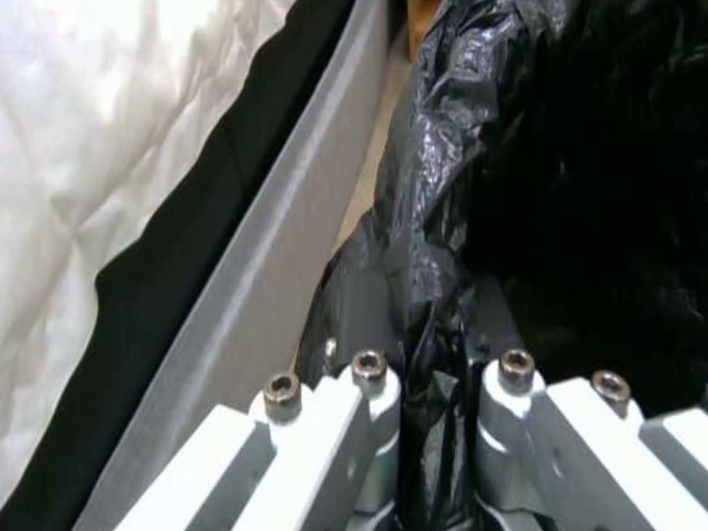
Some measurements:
Pixel (x=228, y=511) is at a depth of 0.078 m.
Relative to the camera, pixel (x=169, y=240) is deeper than the crinkled black liner near (x=624, y=170) by 0.271 m.
Measured from the camera, the farther of pixel (x=369, y=435) and pixel (x=147, y=322) is pixel (x=147, y=322).
The estimated depth of pixel (x=50, y=97) from the camera is 0.259 m.
Pixel (x=79, y=130) appears at a camera distance of 0.279 m.
Seen from the camera, pixel (x=512, y=120) lies at a depth of 0.140 m.
